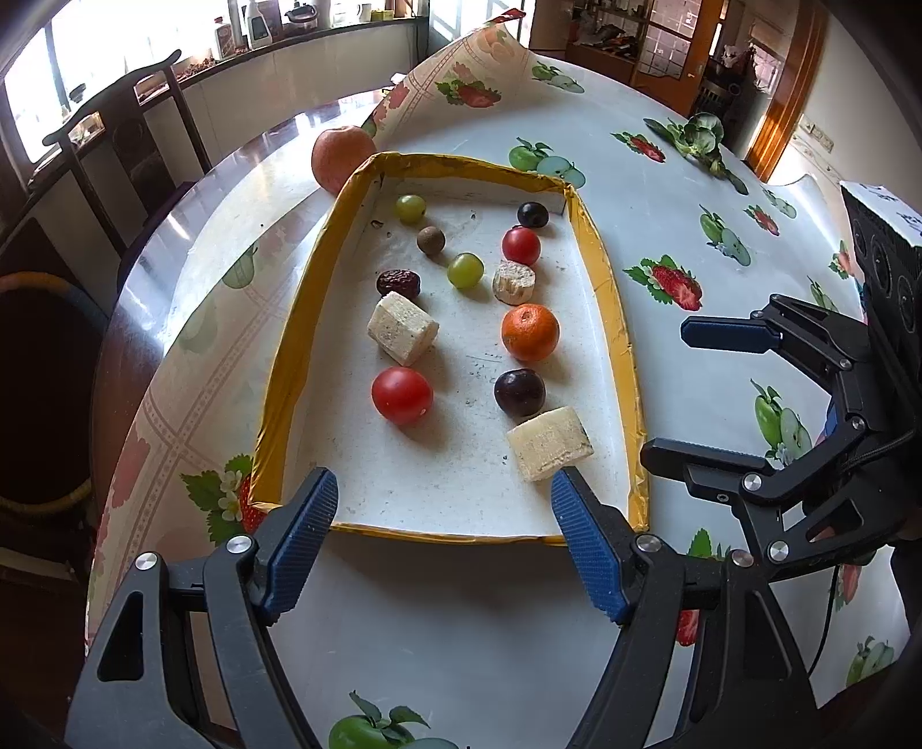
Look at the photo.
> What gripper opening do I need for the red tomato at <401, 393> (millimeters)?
Around 29 mm.
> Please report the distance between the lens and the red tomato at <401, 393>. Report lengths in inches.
Around 7.1 in.
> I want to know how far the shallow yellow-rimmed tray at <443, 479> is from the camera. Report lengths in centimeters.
Around 18.3 cm.
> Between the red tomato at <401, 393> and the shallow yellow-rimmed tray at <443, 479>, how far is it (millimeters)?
Around 50 mm.
